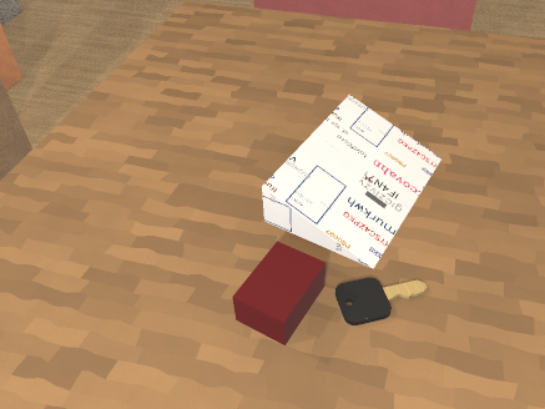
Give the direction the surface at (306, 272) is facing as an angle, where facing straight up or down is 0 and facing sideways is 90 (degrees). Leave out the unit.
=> 0
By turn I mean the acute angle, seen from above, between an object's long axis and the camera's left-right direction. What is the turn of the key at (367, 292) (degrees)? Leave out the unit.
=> 13
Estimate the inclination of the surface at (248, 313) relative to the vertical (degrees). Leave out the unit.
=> 0
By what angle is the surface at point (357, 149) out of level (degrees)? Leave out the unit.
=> 22
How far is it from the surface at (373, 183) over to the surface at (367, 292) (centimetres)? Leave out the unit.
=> 8
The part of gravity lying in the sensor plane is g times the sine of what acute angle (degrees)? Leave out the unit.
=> 46
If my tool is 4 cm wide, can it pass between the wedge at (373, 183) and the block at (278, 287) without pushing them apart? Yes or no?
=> No
